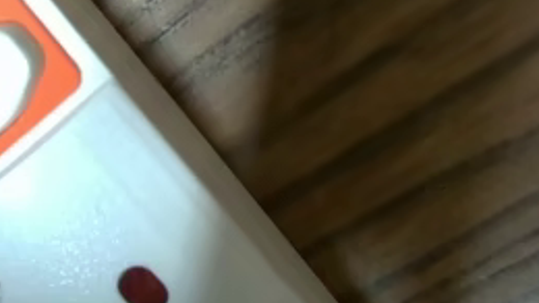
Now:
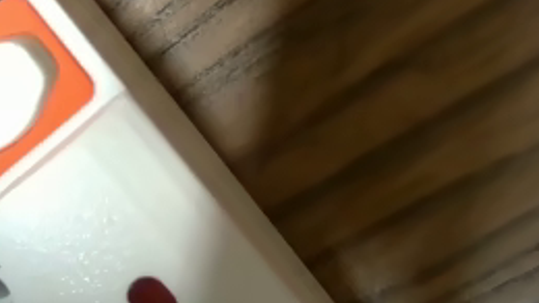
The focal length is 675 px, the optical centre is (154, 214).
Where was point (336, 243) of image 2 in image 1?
[331, 233]
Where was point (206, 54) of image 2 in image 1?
[196, 42]
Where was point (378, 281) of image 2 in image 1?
[373, 270]
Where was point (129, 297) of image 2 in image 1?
[119, 287]
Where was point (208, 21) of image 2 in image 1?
[198, 9]
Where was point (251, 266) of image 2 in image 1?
[243, 255]
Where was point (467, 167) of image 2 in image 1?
[461, 153]
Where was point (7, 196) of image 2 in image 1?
out of view
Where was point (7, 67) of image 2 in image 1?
out of view
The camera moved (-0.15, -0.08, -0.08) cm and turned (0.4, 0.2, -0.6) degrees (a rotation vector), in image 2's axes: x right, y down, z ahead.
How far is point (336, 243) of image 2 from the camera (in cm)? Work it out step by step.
In image 1: (331, 233)
Lens distortion: small
Corrected for the turn = (331, 233) rotated by (-0.4, -0.2, 0.6) degrees = (328, 240)
Shift in x = 328 - 336 = -8 px, too small to triangulate
Depth by eye ≈ 10.4 cm
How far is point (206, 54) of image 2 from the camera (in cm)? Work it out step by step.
In image 1: (196, 42)
Lens distortion: small
Corrected for the turn = (196, 42) rotated by (-0.4, -0.2, 0.6) degrees = (195, 47)
Shift in x = 195 - 206 = -11 px
Pixels from centre = 195 - 154 = 41 px
Depth = (focal length · move right - pixels from centre · move ahead) / shift = (675 · (-0.15) - 41 · (-0.08)) / (-11) = (-101.25 - (-3.28)) / (-11) = -97.97 / (-11) = 8.9 cm
